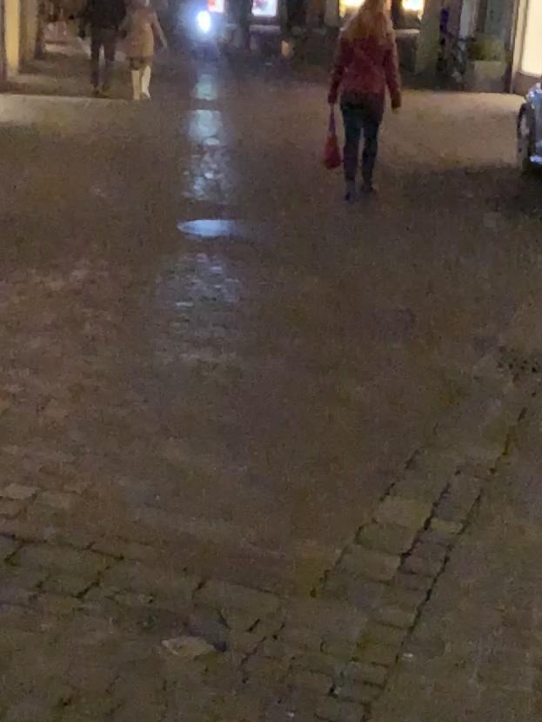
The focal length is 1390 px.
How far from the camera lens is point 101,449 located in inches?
171

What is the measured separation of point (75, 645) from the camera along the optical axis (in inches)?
120

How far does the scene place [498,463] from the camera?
14.7 feet

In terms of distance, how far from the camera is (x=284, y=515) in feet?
12.9

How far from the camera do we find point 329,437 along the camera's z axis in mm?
4637

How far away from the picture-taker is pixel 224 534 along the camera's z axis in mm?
3753
